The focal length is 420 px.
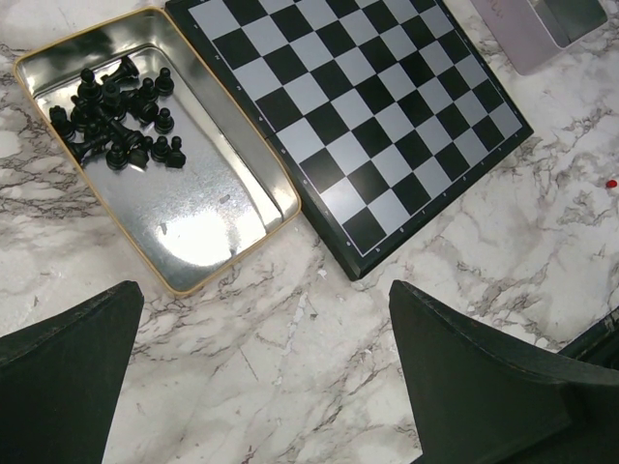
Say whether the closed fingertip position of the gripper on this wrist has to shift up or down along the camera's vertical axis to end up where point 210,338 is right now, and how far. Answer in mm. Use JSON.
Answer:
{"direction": "down", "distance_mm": 61}

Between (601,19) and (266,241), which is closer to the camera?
(266,241)

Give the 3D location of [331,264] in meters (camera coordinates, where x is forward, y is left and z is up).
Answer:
(0.366, -0.018, -0.028)

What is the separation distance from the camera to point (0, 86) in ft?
0.972

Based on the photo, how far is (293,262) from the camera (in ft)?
1.157

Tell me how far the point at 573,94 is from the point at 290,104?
391 mm

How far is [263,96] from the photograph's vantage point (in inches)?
14.07

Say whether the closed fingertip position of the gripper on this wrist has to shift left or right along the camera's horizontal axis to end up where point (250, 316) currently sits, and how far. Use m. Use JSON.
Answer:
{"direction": "left", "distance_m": 0.031}

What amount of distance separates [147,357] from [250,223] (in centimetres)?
12.8

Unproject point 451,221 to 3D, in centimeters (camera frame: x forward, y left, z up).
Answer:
(42.5, -14.0, 1.0)

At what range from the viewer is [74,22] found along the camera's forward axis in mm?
327

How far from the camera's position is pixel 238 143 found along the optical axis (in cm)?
34.1

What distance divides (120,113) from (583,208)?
503 mm

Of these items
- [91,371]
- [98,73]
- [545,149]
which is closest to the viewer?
[91,371]

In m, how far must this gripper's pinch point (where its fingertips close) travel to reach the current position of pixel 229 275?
0.189

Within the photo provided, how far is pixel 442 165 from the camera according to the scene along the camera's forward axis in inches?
16.28

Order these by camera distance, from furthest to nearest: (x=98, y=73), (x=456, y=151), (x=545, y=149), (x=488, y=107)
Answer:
(x=545, y=149), (x=488, y=107), (x=456, y=151), (x=98, y=73)

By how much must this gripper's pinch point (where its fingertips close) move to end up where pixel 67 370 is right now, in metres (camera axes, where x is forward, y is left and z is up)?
(-0.055, 0.040, -0.012)

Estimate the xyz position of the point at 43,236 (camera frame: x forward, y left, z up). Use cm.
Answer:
(28.6, 19.0, -0.3)

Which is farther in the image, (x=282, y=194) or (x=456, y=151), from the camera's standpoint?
(x=456, y=151)

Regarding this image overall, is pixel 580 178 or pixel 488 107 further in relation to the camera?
pixel 580 178

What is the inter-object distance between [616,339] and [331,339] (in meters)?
0.341

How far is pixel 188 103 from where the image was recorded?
34.4cm

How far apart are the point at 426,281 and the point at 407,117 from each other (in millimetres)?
158

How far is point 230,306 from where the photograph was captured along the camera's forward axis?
12.82 inches

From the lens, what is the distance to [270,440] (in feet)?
1.033

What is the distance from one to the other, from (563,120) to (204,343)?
1.612 ft
